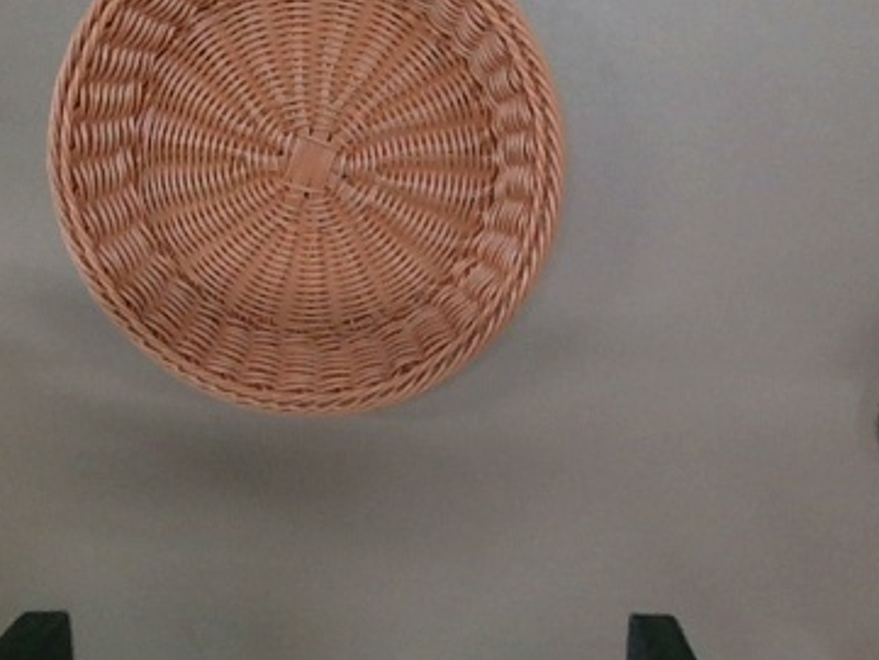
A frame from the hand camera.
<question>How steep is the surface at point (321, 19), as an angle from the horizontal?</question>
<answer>1 deg</answer>
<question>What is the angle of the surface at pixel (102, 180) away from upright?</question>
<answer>36 deg</answer>
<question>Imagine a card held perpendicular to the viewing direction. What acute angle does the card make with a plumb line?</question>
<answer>76 deg</answer>
